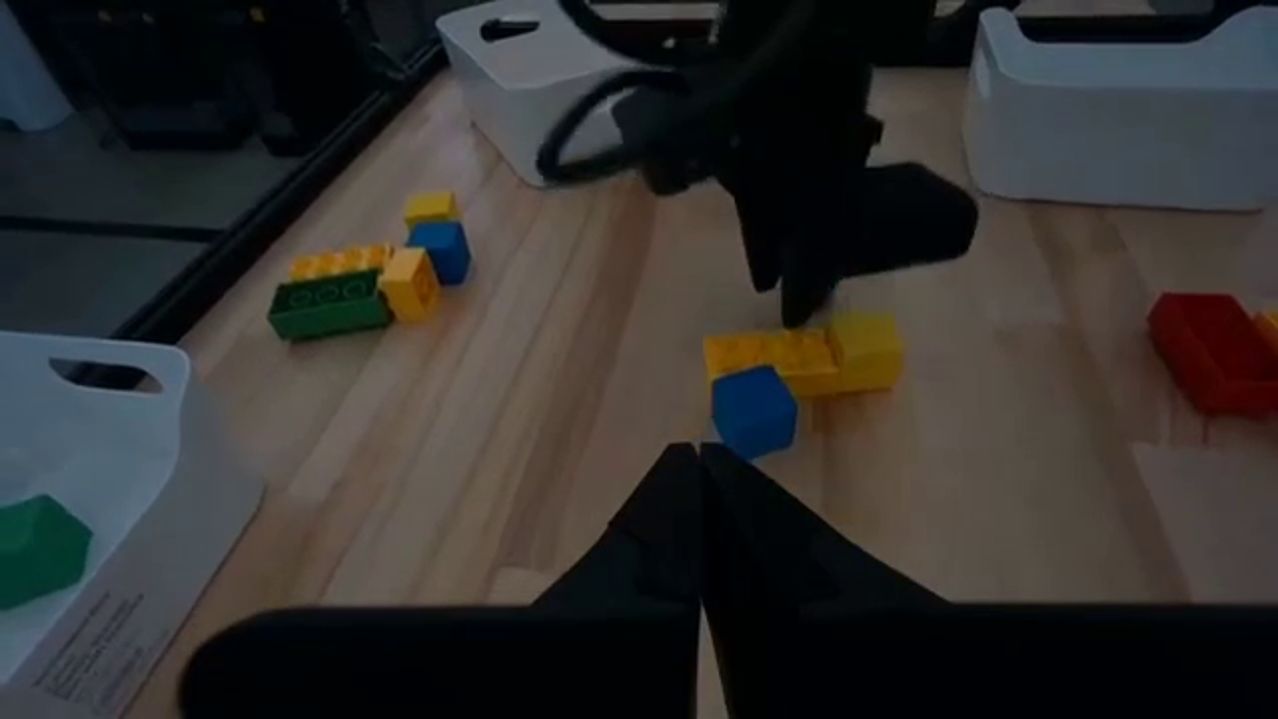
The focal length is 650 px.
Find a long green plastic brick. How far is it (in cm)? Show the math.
Location: (46, 538)
Edges: (45, 496), (45, 594)
Apparent size = 594 − 496 = 98 px
Actual size ≈ 4.1 cm
Distance = focal length × actual size ÷ apparent size = 650 × 4.1 ÷ 98 = 27.2 cm
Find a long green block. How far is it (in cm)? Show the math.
Location: (330, 306)
Edges: (268, 316), (382, 297)
Apparent size = √((382 − 268)² + (316 − 297)²) = 116 px
Actual size ≈ 6.7 cm
Distance = focal length × actual size ÷ apparent size = 650 × 6.7 ÷ 116 = 37.5 cm
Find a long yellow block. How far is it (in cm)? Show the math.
Location: (406, 282)
Edges: (393, 252), (425, 316)
Apparent size = √((425 − 393)² + (316 − 252)²) = 72 px
Actual size ≈ 4.3 cm
Distance = focal length × actual size ÷ apparent size = 650 × 4.3 ÷ 72 = 38.8 cm
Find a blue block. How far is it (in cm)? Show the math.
Location: (751, 400)
Edges: (744, 372), (766, 451)
Apparent size = √((766 − 744)² + (451 − 372)²) = 82 px
Actual size ≈ 3.8 cm
Distance = focal length × actual size ÷ apparent size = 650 × 3.8 ÷ 82 = 30.1 cm
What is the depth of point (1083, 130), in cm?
39.5
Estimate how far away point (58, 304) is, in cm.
187.4
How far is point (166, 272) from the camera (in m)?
1.95
